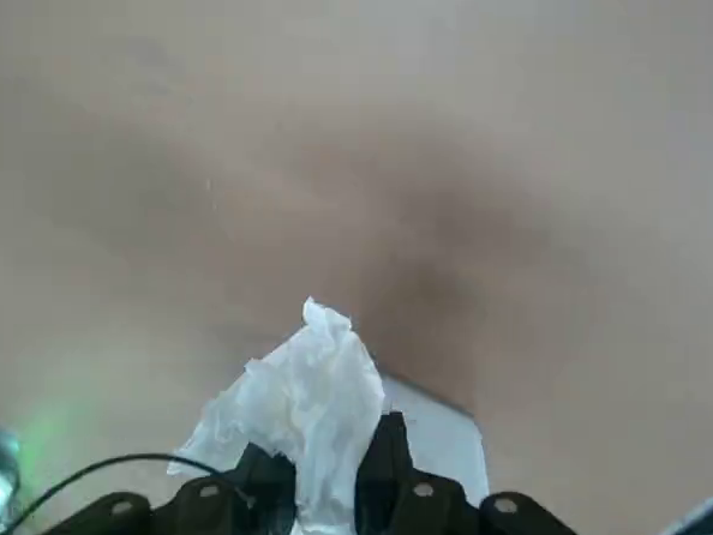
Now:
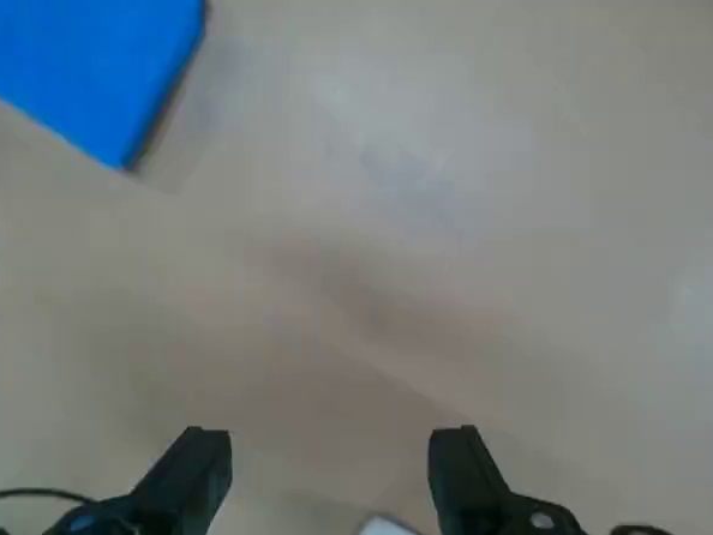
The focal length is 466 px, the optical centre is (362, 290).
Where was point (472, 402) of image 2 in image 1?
[471, 178]
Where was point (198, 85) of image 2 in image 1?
out of view
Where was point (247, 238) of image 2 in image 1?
out of view
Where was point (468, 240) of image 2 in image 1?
out of view
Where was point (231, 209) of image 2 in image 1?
out of view
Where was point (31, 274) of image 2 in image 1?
out of view
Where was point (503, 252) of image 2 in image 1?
out of view
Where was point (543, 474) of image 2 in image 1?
[581, 293]
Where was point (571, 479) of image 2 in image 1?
[627, 300]
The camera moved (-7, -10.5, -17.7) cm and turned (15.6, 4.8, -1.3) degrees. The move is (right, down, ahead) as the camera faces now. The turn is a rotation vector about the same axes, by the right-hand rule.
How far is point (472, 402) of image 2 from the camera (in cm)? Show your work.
Match in image 1: (471, 178)
Lens distortion: small
With the camera's turn undone = (471, 178) rotated by (-15.6, -4.8, 1.3) degrees = (429, 310)
Disparity in y = 310 - 402 = -92 px
Pixels from centre = 310 - 290 = 20 px
Depth = (focal length * move down - pixels from centre * move ahead) / disparity = (466 * (-10.5) - 20 * (-17.7)) / (-92) = (-4893 - (-354)) / (-92) = -4539 / (-92) = 49.3 cm
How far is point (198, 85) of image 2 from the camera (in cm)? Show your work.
Match in image 1: out of view, so can't triangulate
Estimated depth ~ 44.4 cm
